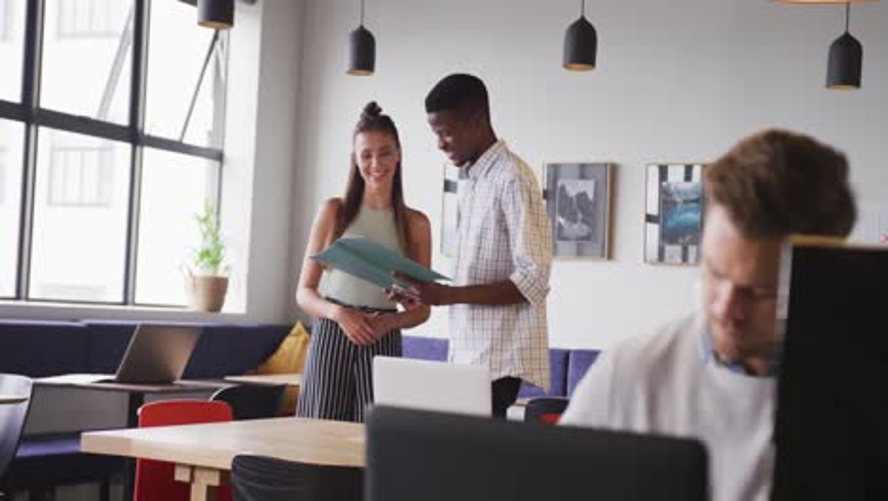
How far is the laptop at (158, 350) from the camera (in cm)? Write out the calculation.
Edges: (115, 380), (201, 328)
Real span ≈ 42.1 cm
Apparent span = √((201 − 115)² + (380 − 328)²) = 100 px
Focal length ≈ 1250 px
Distance from the camera = focal length × real span ÷ apparent span = 1250 × 42.1 ÷ 100 = 526.2 cm
